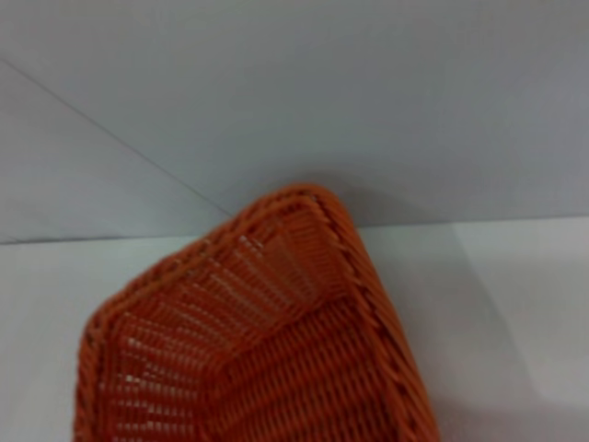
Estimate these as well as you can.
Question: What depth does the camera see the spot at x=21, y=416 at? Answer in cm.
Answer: 51.4

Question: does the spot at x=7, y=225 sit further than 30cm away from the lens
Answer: yes

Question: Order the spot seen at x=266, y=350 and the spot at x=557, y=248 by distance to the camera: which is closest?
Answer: spot at x=557, y=248

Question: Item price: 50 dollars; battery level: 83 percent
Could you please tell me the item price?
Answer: 50 dollars

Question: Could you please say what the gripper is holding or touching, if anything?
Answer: Nothing that can be seen; no gripper is visible.

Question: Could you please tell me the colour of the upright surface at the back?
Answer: The upright surface at the back is grey.

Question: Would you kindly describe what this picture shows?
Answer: The picture shows an empty-looking reddish-orange woven basket on a white surface in front of a plain grey wall.

